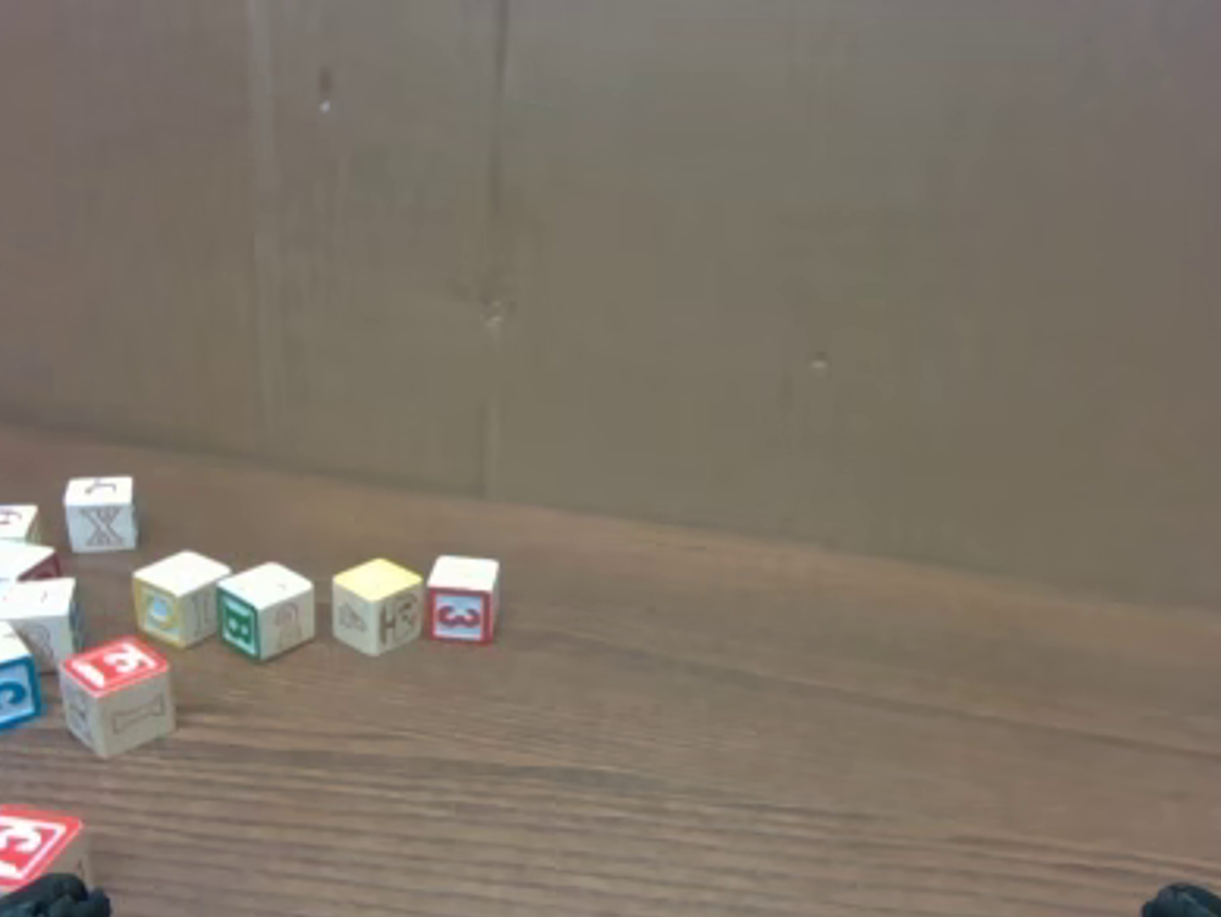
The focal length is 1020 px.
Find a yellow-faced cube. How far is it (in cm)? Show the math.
Position in the image: (381, 591)
Edge pixels: (378, 560), (378, 654)
Span in the image = 654 - 560 = 94 px
Physical span ≈ 4.4 cm
Distance = focal length × physical span / span in the image = 1020 × 4.4 / 94 = 47.7 cm
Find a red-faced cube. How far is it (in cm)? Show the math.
Position in the image: (462, 579)
Edge pixels: (462, 557), (462, 642)
Span in the image = 642 - 557 = 85 px
Physical span ≈ 4.0 cm
Distance = focal length × physical span / span in the image = 1020 × 4.0 / 85 = 48.0 cm
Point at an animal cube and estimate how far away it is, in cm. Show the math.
Position in the image: (177, 582)
Edge pixels: (169, 641), (184, 554)
Span in the image = √((184 - 169)² + (641 - 554)²) = 88 px
Physical span ≈ 4.0 cm
Distance = focal length × physical span / span in the image = 1020 × 4.0 / 88 = 46.4 cm
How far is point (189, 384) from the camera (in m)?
0.65
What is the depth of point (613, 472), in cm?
62.4
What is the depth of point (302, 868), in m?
0.34
